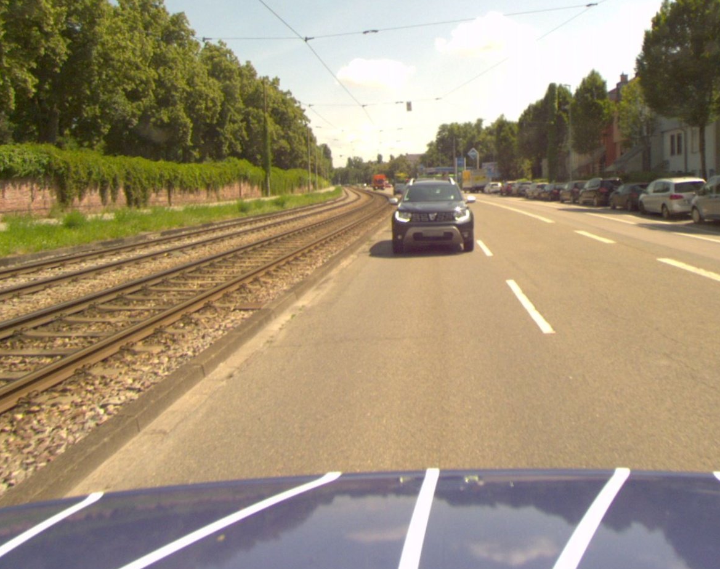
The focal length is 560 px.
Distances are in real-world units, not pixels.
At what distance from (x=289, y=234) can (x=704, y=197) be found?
14955 mm

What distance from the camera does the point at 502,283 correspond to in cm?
902

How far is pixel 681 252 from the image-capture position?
38.4 feet

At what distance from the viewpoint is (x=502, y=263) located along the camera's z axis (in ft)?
36.3

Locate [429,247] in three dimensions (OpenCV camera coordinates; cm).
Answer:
(152, -78, 1177)

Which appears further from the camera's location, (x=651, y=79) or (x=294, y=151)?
(x=294, y=151)

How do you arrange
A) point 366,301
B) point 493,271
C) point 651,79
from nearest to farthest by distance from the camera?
point 366,301 → point 493,271 → point 651,79

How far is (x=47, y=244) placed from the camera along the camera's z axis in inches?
542

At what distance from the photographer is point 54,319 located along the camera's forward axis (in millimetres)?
8106

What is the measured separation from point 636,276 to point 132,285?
336 inches

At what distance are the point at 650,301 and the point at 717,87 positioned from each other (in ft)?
83.1

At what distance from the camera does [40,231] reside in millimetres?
15096

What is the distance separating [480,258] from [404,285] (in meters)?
3.24

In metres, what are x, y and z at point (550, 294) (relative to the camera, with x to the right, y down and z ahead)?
(2.78, 0.15, 7.93)

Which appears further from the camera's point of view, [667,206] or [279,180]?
[279,180]

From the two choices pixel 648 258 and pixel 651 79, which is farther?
pixel 651 79

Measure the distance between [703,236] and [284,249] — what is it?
497 inches

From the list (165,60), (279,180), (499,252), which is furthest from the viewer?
(279,180)

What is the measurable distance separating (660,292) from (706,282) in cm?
114

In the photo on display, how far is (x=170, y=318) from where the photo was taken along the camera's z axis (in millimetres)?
7982

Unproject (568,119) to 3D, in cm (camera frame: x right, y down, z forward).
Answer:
(2194, -1713, 5468)

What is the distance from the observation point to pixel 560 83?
5575cm

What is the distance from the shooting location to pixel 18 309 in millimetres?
8802
